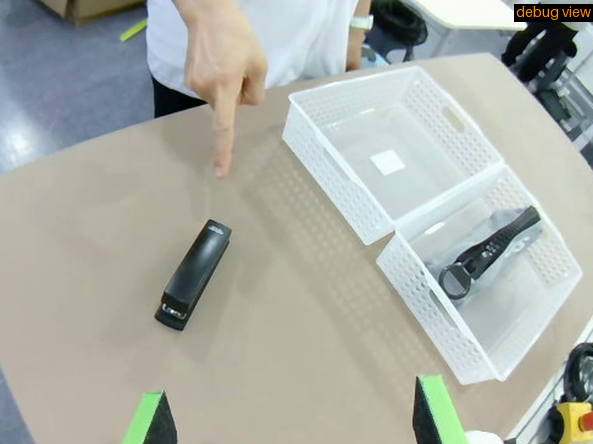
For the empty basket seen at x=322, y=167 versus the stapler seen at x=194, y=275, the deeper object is the empty basket.
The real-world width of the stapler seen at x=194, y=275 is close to 3.2 cm.
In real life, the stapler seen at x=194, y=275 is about 11.9 cm long.
